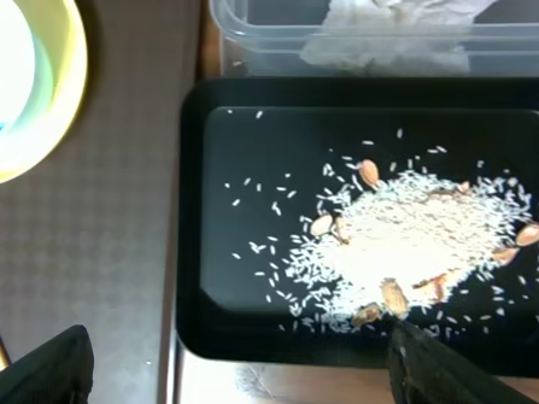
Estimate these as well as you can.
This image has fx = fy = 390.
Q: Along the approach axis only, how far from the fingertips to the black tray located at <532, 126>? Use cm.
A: 20.7
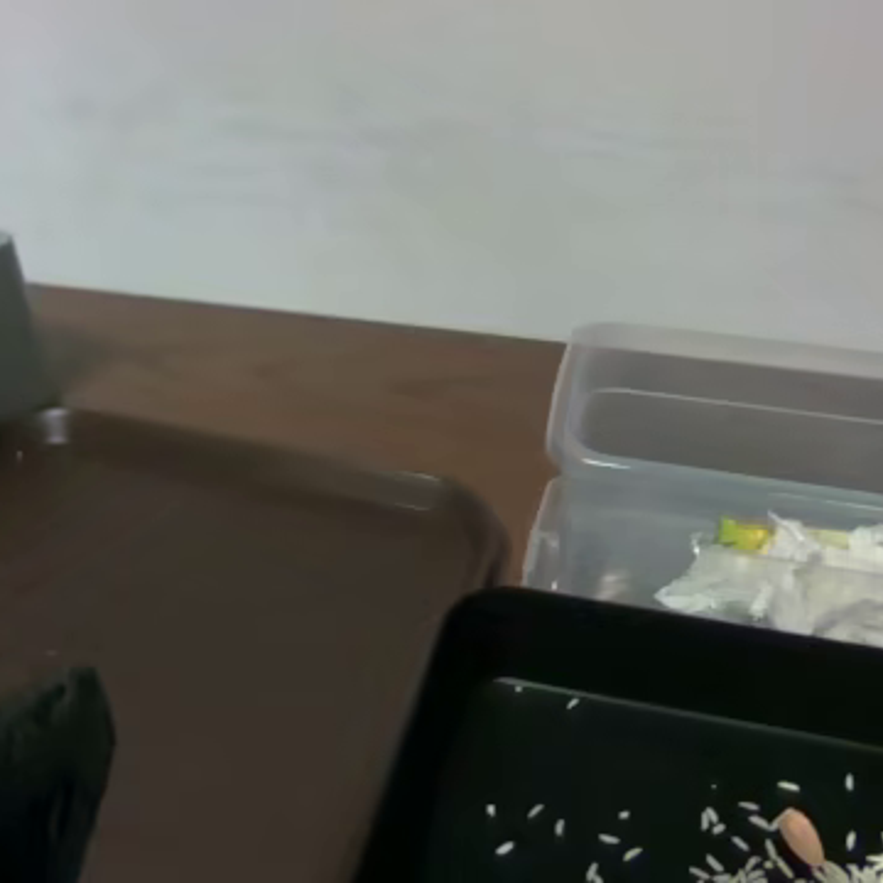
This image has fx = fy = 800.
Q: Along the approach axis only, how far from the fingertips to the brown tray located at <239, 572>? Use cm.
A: 23.4
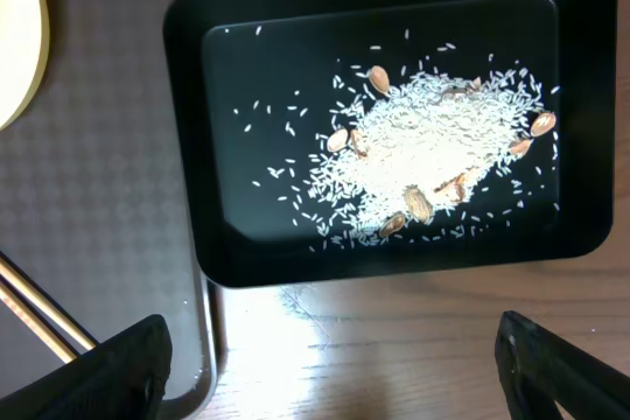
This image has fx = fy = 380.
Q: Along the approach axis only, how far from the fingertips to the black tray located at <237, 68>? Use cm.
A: 20.9
